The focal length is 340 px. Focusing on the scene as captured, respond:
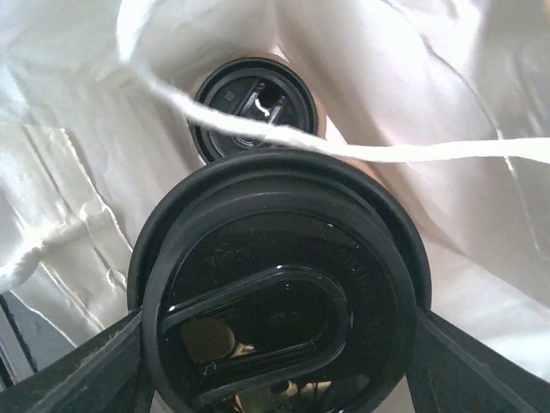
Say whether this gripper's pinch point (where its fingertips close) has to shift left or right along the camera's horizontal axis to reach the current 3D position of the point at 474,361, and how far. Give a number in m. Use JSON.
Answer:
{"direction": "right", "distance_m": 0.034}

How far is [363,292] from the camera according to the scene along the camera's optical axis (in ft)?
0.282

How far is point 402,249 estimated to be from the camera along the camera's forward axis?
99mm

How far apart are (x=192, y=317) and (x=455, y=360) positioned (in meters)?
0.060

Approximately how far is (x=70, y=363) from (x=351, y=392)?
0.229 ft

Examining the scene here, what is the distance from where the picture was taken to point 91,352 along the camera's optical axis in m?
0.066

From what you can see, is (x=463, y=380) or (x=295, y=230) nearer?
(x=463, y=380)

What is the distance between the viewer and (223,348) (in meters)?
0.090

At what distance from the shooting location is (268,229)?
8.4 centimetres

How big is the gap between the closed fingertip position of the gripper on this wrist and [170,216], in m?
0.044

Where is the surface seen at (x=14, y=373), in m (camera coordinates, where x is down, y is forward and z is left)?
(0.118, 0.236, 0.183)

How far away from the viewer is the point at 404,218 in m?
0.096

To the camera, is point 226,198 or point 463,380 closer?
point 463,380

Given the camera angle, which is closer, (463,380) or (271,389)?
(463,380)

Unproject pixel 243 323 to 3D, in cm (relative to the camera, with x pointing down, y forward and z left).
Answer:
(3.1, 8.9, 0.7)

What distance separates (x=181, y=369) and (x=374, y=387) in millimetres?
52

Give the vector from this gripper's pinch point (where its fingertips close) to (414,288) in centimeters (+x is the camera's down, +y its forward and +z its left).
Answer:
(-0.9, 0.4, -4.0)

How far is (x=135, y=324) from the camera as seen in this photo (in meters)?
0.080

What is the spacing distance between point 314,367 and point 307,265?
2.7cm

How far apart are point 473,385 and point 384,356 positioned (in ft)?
0.097

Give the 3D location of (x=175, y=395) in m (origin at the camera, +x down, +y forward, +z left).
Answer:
(0.047, 0.084, 0.024)

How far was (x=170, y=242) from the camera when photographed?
83mm

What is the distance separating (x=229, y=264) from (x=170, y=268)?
0.048 ft

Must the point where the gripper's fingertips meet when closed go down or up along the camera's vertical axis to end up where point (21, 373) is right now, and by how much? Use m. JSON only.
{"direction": "down", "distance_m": 0.086}

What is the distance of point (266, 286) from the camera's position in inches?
3.33
